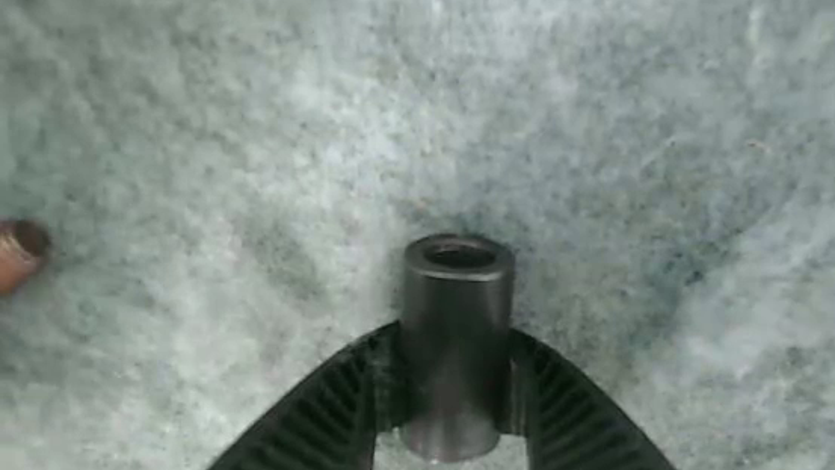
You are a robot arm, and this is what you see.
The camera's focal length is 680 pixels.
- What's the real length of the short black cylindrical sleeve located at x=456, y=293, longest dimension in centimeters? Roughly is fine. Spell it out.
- Four centimetres
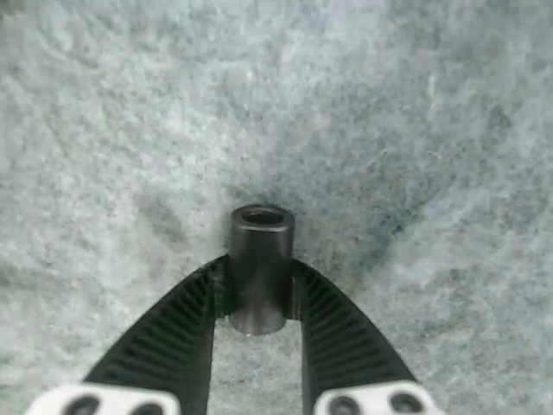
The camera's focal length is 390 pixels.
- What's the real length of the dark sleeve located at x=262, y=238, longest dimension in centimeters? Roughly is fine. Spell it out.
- Four centimetres
